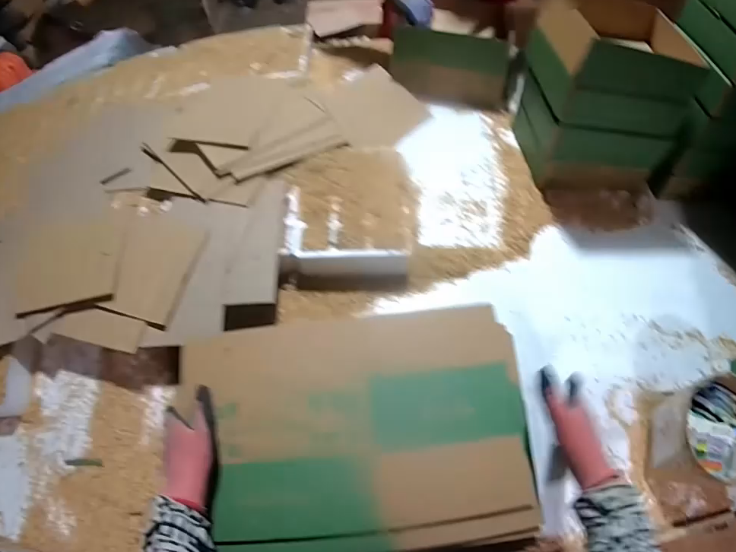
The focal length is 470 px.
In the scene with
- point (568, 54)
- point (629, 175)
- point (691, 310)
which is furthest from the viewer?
point (629, 175)

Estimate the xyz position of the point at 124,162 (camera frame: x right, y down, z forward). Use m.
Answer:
(-0.489, -0.247, 0.834)

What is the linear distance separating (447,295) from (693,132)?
0.59 meters

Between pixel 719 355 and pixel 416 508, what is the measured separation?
0.67m

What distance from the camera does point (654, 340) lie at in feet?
2.33

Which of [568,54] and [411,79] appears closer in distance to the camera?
[568,54]

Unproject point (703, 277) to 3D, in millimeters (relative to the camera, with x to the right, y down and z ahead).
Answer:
(681, -26, 776)

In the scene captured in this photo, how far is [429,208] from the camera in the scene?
853 mm

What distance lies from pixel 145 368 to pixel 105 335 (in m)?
0.10

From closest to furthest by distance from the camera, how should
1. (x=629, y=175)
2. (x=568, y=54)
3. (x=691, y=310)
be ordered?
(x=568, y=54)
(x=691, y=310)
(x=629, y=175)

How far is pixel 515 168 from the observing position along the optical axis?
89.2 cm

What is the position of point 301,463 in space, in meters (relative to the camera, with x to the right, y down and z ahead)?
(-0.081, 0.219, 0.516)

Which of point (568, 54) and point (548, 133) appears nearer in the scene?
point (568, 54)

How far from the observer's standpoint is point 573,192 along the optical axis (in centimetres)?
86.5

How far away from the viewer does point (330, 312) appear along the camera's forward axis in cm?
75.9

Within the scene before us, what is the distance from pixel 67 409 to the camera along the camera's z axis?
686 mm

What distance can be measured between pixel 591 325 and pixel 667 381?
179mm

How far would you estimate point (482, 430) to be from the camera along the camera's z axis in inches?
20.99

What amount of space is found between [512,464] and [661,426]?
0.946 ft

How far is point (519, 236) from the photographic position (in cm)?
80.3

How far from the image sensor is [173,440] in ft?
1.64

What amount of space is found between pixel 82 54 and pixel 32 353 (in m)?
1.76
